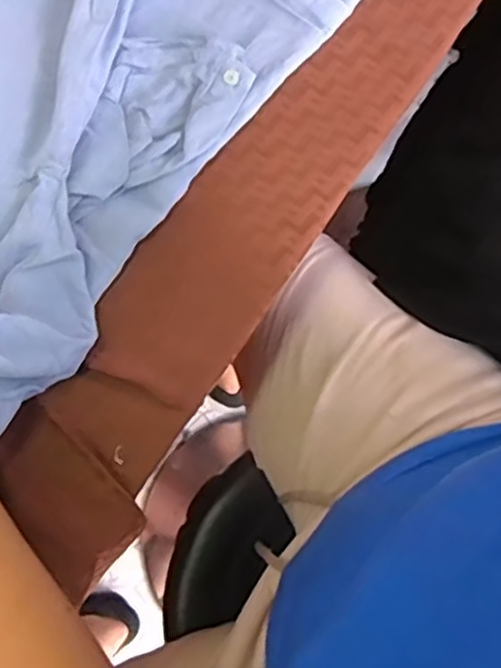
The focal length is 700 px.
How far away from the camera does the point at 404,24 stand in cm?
52.2

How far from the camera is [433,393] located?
0.55 metres

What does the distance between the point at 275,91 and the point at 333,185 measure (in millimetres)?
78

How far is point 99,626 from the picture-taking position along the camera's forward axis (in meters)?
0.92

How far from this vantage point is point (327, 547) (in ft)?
1.57

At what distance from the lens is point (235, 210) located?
487 millimetres

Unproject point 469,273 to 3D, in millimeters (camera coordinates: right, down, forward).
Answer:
(161, -46, 547)

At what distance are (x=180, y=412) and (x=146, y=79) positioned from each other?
9.01 inches

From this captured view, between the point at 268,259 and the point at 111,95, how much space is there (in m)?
0.15

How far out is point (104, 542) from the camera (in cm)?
43.7

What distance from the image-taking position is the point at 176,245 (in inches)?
18.83

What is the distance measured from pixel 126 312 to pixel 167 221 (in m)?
0.07

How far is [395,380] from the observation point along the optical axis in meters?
0.55

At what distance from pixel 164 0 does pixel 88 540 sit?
376mm

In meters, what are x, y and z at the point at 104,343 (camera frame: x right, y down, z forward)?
(-0.097, 0.006, 0.451)

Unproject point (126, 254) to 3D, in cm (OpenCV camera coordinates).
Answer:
(-8.3, -5.3, 45.5)

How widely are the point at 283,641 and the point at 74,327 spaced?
24.3 cm

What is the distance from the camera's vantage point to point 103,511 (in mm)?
435
